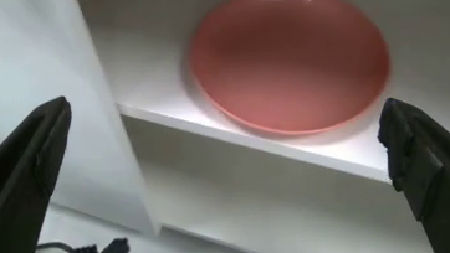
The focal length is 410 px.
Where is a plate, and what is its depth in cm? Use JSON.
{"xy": [287, 58], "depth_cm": 33.8}
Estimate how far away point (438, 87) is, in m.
0.321
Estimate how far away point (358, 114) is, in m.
0.298
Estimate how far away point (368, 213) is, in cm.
54.3
